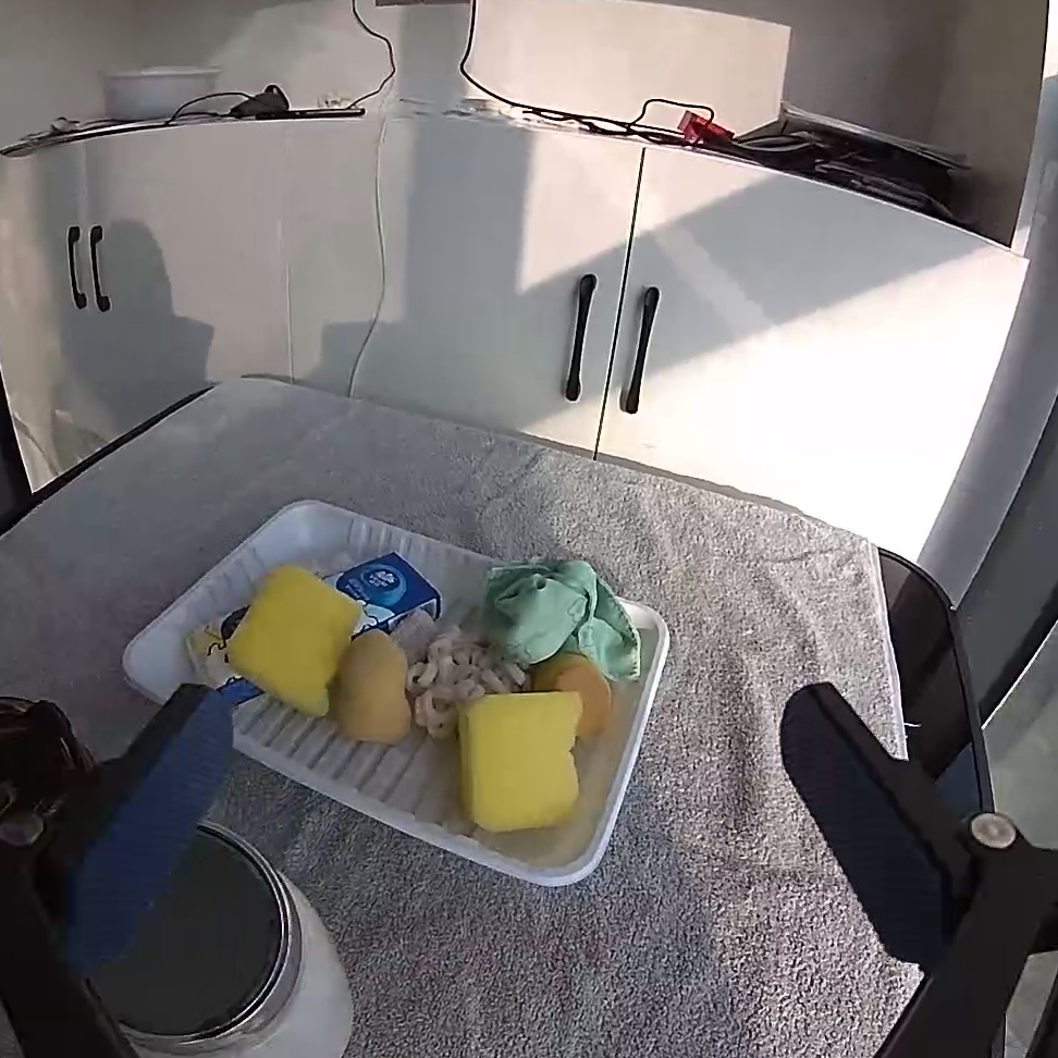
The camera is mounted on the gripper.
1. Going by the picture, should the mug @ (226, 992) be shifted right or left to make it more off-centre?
left
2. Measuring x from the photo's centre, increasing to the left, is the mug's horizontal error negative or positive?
positive
